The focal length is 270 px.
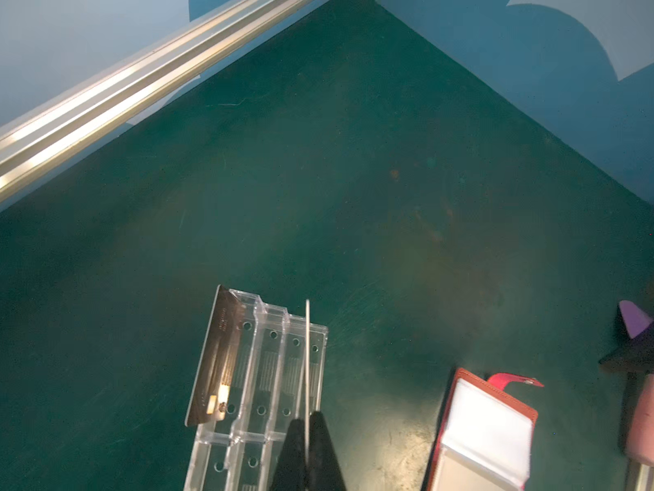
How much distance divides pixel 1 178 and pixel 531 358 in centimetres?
60.0

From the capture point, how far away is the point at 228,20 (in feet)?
1.13

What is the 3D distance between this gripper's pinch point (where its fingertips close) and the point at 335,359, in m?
0.21

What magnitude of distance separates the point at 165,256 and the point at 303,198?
17.4 cm

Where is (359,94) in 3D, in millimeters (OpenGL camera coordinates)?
(48, 218, -441)

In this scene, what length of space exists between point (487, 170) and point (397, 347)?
0.30 metres

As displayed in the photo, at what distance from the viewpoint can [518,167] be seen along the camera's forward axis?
0.47 metres

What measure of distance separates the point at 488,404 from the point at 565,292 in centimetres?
20.4

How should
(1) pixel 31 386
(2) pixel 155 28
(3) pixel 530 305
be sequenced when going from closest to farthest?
(1) pixel 31 386, (2) pixel 155 28, (3) pixel 530 305

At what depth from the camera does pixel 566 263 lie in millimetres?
423

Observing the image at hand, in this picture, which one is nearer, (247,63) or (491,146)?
(247,63)

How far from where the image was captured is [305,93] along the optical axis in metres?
0.41

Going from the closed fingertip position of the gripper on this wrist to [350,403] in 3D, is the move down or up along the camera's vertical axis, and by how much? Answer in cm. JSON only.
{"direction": "down", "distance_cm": 10.0}

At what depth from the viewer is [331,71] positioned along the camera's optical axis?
44.3 cm

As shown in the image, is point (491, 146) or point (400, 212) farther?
point (491, 146)

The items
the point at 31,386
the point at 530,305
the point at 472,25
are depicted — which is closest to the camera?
the point at 31,386

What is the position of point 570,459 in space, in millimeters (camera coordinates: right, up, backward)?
(274, -226, -322)

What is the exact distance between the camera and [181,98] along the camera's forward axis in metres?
0.36

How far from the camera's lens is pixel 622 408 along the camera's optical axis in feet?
1.19

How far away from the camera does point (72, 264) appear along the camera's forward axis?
0.848ft

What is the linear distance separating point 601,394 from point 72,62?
2.325 ft

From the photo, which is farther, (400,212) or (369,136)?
(369,136)

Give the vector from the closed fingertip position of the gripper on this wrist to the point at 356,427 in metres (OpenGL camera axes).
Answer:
(0.037, -0.119, -0.183)

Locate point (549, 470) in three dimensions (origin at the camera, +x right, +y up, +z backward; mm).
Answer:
(244, -232, -312)

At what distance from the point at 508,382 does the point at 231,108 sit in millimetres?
476

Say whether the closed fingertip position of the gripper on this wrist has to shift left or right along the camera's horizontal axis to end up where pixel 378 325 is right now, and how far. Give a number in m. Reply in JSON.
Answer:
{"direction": "right", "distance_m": 0.066}

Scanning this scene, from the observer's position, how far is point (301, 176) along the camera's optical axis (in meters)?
0.36
